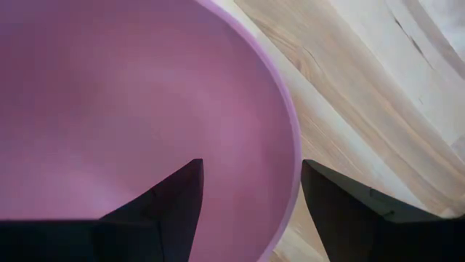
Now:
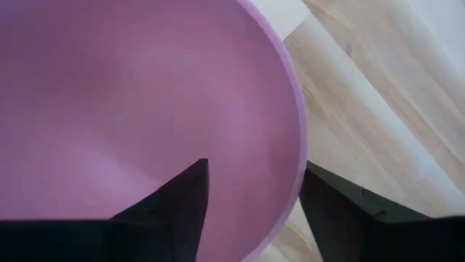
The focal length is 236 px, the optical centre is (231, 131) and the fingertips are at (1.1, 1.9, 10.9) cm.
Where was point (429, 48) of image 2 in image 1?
[368, 60]
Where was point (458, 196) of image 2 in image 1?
[410, 196]
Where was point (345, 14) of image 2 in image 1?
[293, 32]
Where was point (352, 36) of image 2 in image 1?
[300, 51]
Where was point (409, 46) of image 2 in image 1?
[351, 59]
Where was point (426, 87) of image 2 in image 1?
[369, 95]
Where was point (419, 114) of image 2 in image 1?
[366, 120]
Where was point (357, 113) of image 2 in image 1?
[311, 123]
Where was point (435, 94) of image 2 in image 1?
[378, 101]
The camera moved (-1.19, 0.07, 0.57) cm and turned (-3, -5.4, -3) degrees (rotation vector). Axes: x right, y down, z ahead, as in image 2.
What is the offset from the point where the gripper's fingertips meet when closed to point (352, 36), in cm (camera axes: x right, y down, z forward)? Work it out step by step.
In image 1: (300, 51)
Lens distortion: small
Without the rotation = (300, 51) rotated by (3, 5.4, 3) degrees = (331, 38)
Shift in x = 331 - 352 = -21 px
Pixels from centre = 331 - 231 = 100 px
Depth = (focal length * move right - pixels from centre * move ahead) / shift = (236 * (-1.19) - 100 * 0.57) / (-21) = (-280.84 - 57) / (-21) = -337.84 / (-21) = 16.1 cm
Right of the camera = (x - centre x) * depth / focal length = (352 - 231) * 16.1 / 236 = 8.3 cm
Down from the camera = (y - centre y) * depth / focal length = (36 - 131) * 16.1 / 236 = -6.5 cm
Offset = (right, down, depth) - fingertips = (8.3, -6.5, 16.1) - (1.1, 1.9, 10.9) = (7.2, -8.4, 5.2) cm
Between the fingers? no
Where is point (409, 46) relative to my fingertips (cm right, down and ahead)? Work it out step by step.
In image 1: (351, 59)
Lens distortion: small
Without the rotation = (351, 59) rotated by (3, 5.4, 3) degrees = (387, 48)
Shift in x = 387 - 409 = -22 px
Pixels from centre = 387 - 231 = 156 px
Depth = (focal length * move right - pixels from centre * move ahead) / shift = (236 * (-1.19) - 156 * 0.57) / (-22) = (-280.84 - 88.92) / (-22) = -369.76 / (-22) = 16.8 cm
Right of the camera = (x - centre x) * depth / focal length = (409 - 231) * 16.8 / 236 = 12.7 cm
Down from the camera = (y - centre y) * depth / focal length = (46 - 131) * 16.8 / 236 = -6.1 cm
Offset = (right, down, depth) - fingertips = (12.7, -6.1, 16.8) - (1.1, 1.9, 10.9) = (11.6, -8.0, 5.9) cm
Between the fingers? no
